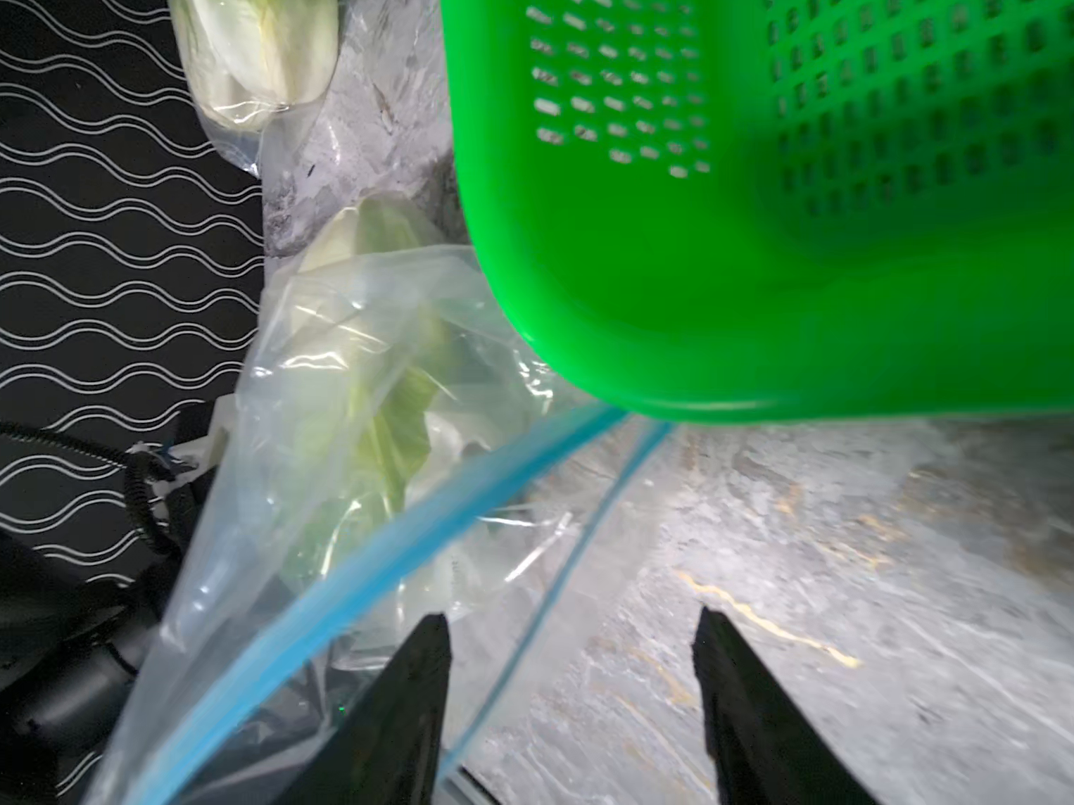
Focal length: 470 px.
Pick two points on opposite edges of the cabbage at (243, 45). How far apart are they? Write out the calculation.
Actual size ≈ 13.4 cm
Edge pixels: (179, 45), (337, 45)
Size in pixels = 337 - 179 = 158 px
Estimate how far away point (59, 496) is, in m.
0.470
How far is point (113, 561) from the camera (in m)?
0.497
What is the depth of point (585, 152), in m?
0.136
